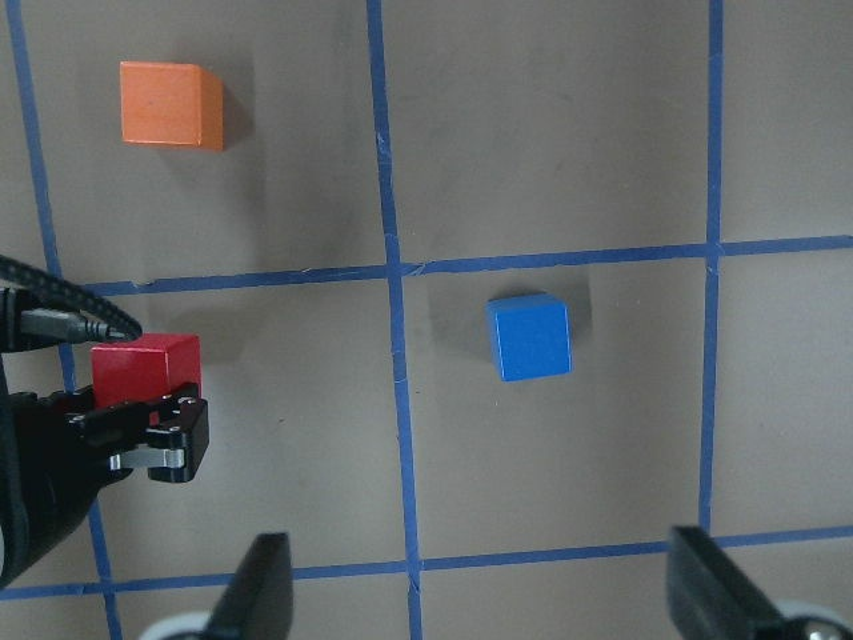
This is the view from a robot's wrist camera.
Q1. Let me know whether the blue block exceeds 0.07 m in width. Write 1 for yes and 0 for no.
A1. 0

